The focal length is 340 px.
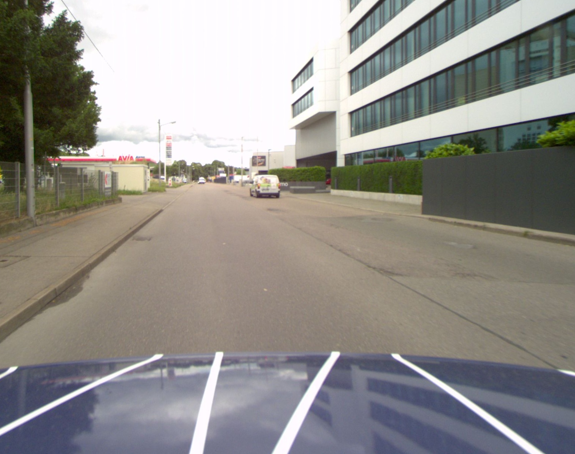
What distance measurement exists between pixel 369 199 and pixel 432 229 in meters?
12.6

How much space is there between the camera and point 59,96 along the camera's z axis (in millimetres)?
8652

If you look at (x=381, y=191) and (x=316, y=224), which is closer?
(x=316, y=224)

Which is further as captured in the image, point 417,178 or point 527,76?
point 417,178

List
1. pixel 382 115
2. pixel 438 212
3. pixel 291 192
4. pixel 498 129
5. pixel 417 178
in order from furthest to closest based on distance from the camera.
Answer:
pixel 291 192, pixel 382 115, pixel 417 178, pixel 498 129, pixel 438 212

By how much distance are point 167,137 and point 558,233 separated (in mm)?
63735

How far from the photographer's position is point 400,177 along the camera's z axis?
1975cm

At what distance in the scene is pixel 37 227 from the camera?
8539mm

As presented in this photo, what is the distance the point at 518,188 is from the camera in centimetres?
952

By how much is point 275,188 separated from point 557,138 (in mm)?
17770

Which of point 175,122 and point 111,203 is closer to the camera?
point 111,203

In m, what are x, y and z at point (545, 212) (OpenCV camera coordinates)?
(5.58, -0.42, 8.99)

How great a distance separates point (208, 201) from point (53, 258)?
17.0m

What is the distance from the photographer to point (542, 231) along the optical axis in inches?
358

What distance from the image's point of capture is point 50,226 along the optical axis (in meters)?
9.30

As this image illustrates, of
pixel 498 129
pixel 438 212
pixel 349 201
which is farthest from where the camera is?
pixel 349 201

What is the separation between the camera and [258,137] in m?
48.4

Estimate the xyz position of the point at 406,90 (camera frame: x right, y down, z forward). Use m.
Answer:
(7.46, -8.92, 23.26)

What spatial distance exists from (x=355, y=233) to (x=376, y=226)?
1.76m

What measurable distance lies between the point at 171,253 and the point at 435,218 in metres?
8.83

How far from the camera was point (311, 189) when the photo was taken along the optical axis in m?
32.2

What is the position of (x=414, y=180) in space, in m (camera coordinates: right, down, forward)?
(6.14, -2.44, 18.70)

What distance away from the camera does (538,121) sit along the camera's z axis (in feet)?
49.3
